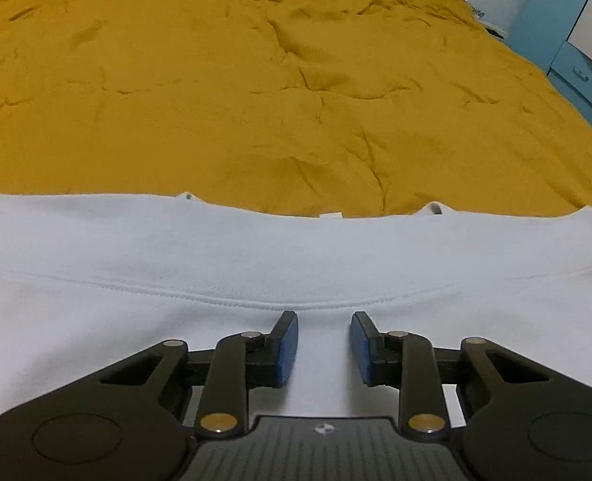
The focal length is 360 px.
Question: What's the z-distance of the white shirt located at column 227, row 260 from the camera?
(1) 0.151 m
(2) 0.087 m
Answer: 1

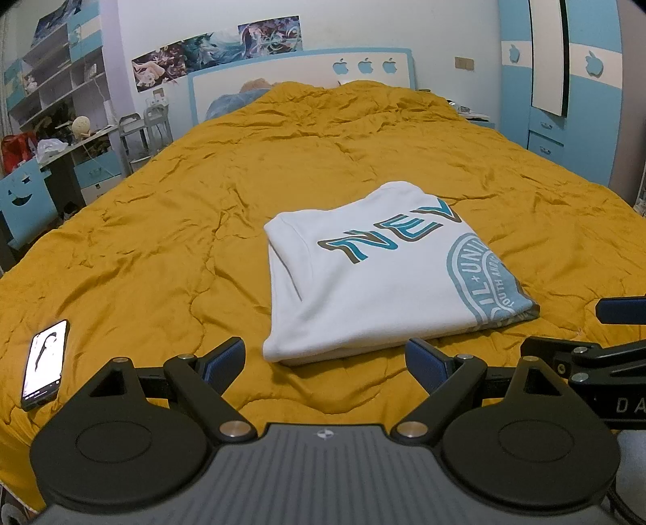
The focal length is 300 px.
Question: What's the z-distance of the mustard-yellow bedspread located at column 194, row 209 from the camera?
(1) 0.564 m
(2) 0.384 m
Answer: 1

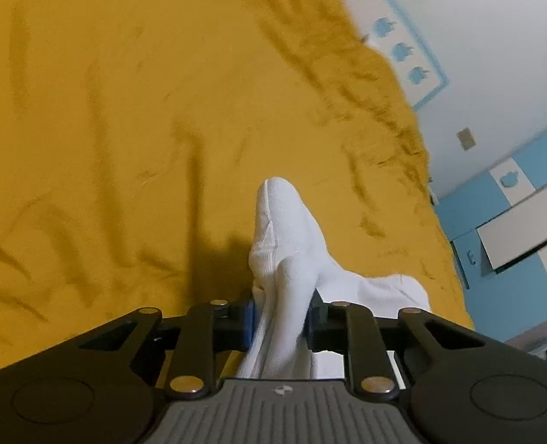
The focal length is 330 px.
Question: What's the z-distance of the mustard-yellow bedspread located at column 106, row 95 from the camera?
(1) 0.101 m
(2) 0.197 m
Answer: 2

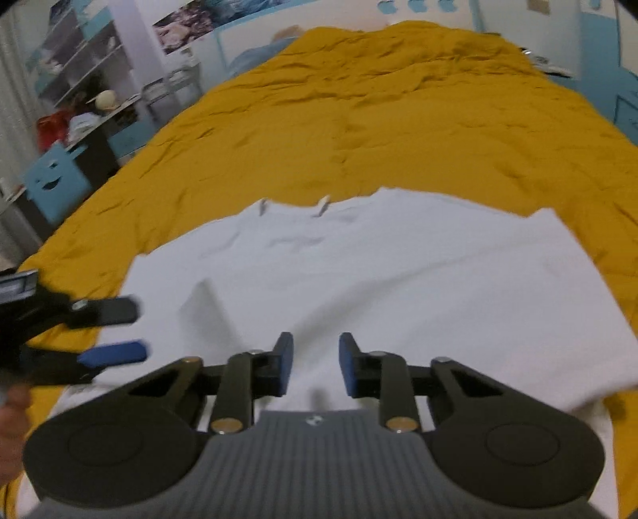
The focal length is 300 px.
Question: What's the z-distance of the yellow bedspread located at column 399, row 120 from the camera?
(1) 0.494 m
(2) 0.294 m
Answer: 1

